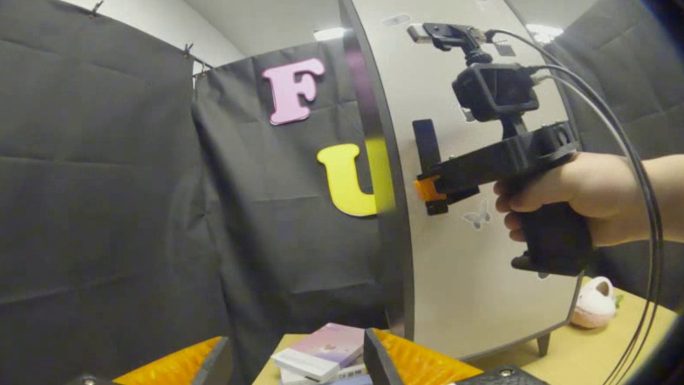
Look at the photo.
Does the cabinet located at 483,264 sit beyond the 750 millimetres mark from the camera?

nope

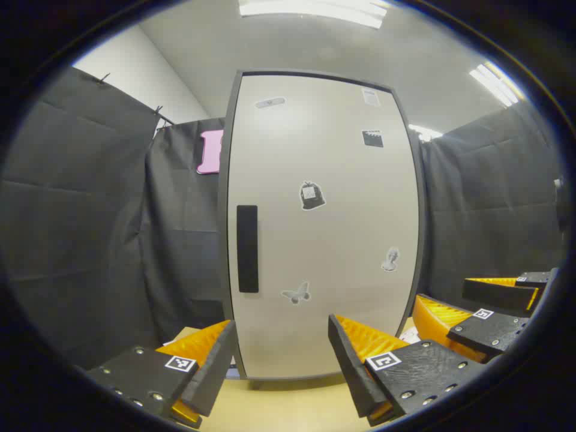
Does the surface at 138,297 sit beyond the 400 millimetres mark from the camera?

yep

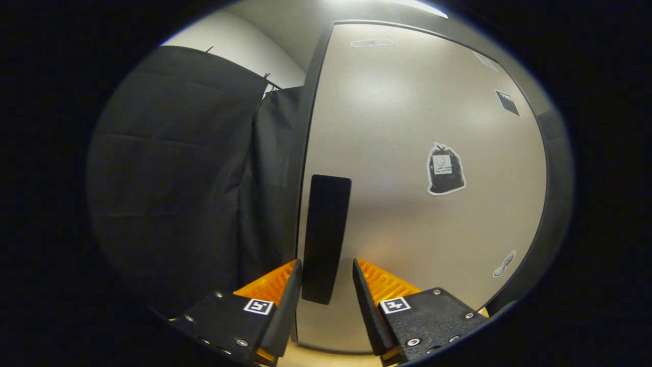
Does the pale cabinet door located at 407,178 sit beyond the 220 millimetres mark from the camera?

nope

